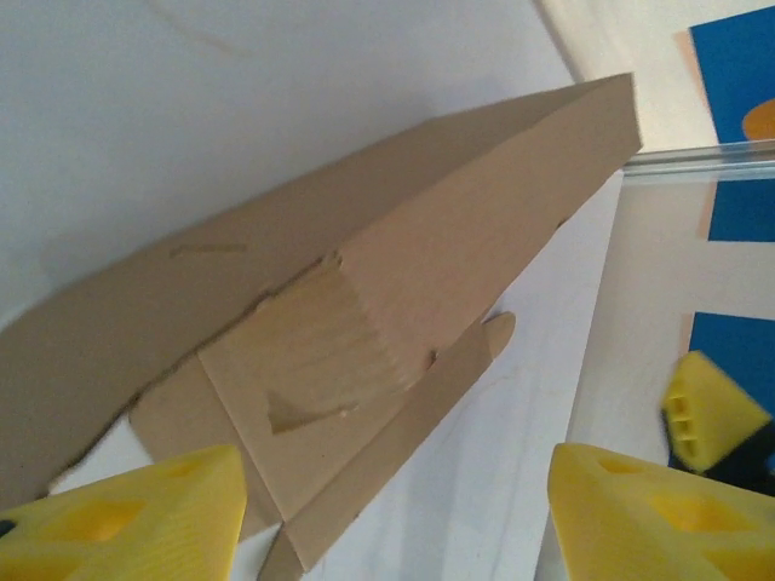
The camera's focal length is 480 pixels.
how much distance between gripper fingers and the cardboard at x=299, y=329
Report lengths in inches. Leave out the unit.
2.8
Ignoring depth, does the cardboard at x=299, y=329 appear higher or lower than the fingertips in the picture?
higher
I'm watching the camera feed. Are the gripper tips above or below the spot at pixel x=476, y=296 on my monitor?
below
